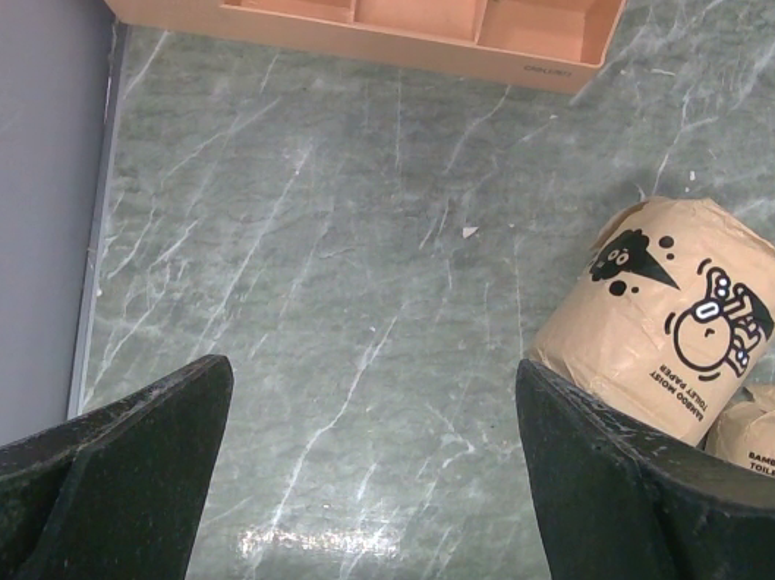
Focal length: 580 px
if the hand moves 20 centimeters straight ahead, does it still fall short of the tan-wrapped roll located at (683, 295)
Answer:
nope
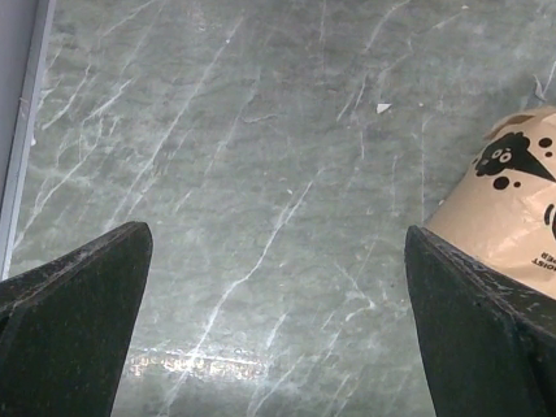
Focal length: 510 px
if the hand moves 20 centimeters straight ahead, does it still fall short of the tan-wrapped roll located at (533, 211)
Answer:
nope
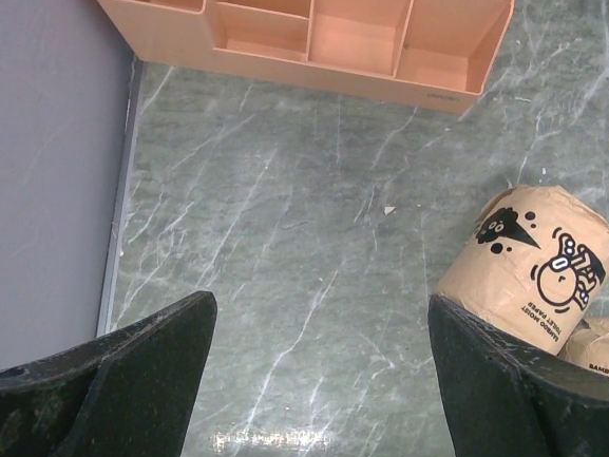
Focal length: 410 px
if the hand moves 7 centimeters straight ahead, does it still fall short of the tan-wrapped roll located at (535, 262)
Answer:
yep
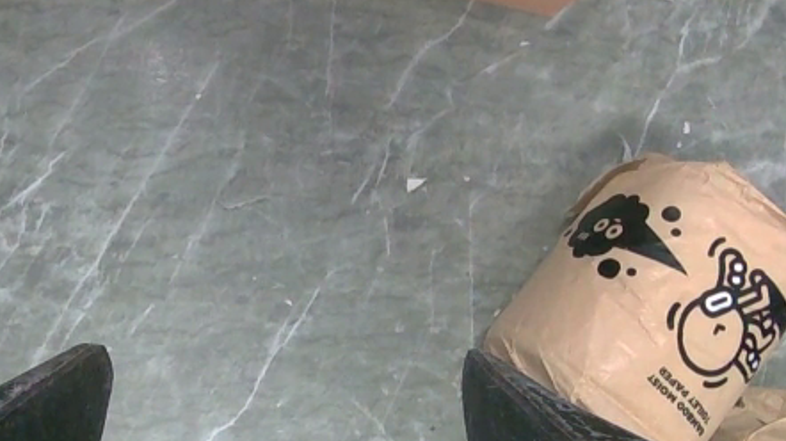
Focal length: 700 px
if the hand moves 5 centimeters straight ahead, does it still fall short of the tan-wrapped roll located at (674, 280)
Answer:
yep
